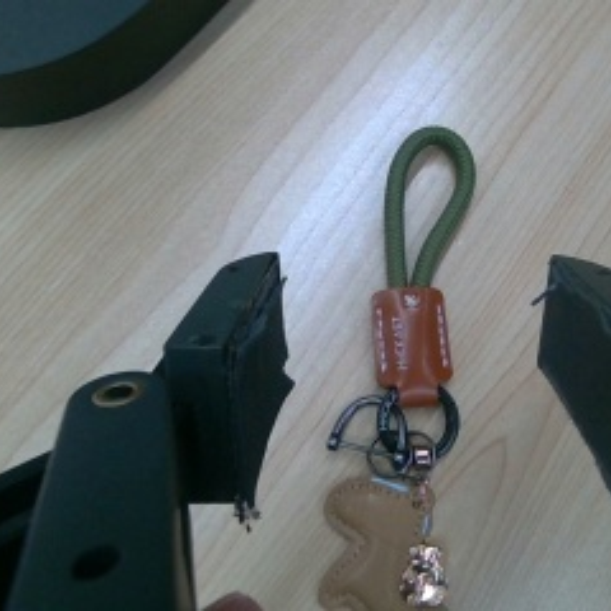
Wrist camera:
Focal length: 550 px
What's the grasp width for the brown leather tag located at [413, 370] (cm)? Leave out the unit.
2.5

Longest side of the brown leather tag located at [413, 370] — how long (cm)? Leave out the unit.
3.9

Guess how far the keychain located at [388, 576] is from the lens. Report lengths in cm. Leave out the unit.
17.3

